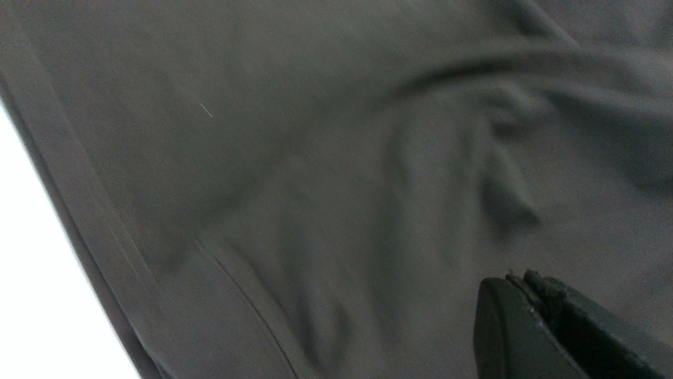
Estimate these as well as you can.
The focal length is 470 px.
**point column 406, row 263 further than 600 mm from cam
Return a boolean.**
false

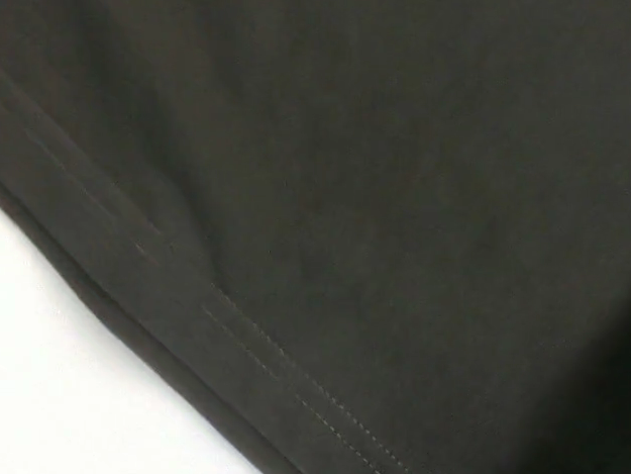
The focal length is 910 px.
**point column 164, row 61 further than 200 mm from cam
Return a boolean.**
true

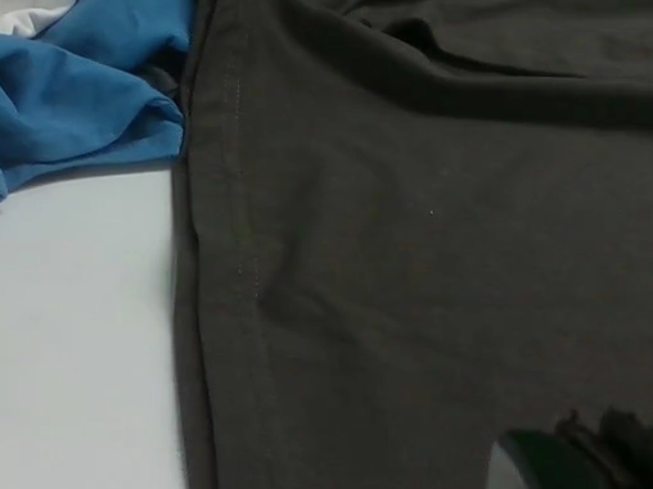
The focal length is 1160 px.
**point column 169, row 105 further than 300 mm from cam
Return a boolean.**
true

